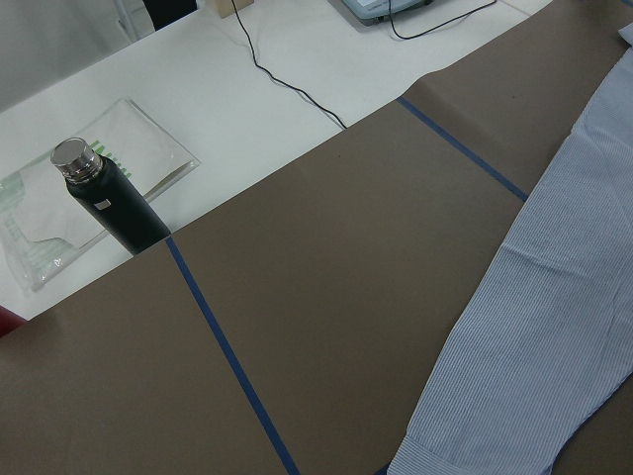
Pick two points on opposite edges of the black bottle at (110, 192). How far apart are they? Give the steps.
Physical size ≈ 6.7 cm
Edge pixels: (90, 213), (126, 177)
Size in the image = √((126 - 90)² + (213 - 177)²) = 51 px
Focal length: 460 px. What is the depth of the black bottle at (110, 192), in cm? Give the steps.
Depth = focal length · physical size / size in the image = 460 · 6.7 / 51 = 60.4 cm
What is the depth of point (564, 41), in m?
0.704
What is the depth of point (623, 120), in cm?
60.1
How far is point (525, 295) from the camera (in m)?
0.505
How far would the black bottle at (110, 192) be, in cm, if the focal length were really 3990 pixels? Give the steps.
Depth = focal length · physical size / size in the image = 3990 · 6.7 / 51 = 524.2 cm
